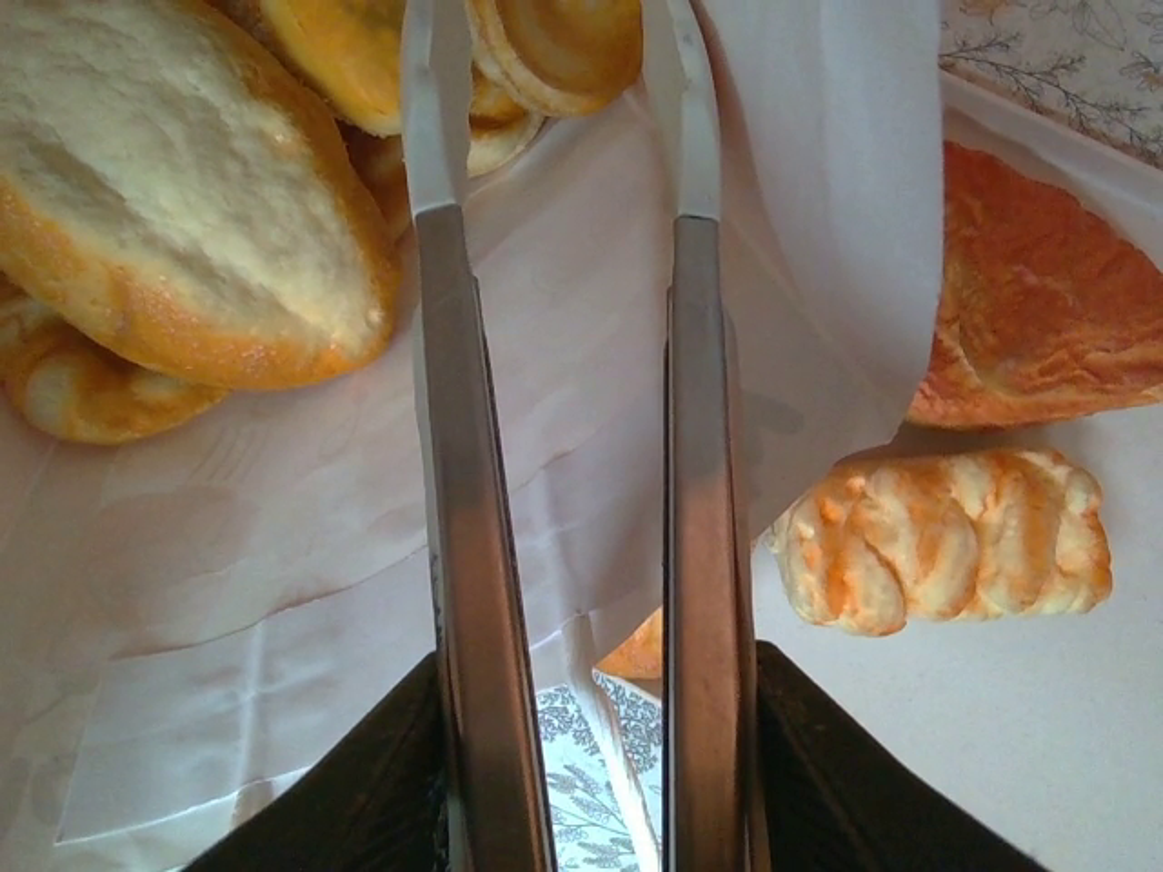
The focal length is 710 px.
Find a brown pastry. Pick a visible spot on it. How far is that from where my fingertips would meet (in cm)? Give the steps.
Where the fingertips would meet: at (598, 679), depth ≈ 9.6 cm
Brown pastry: at (1051, 300), depth ≈ 23.6 cm
Ahead = object depth - fingertip depth = 23.6 - 9.6 = 14.0 cm
Right of the fingertips ≈ 15.5 cm
Down from the fingertips ≈ -8.0 cm
Total distance = √(ahead² + right² + down²) = √(14.0² + 15.5² + (-8.0)²) = 22.4 cm
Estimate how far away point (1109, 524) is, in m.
0.27
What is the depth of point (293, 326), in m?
0.19
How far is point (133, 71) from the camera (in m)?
0.17
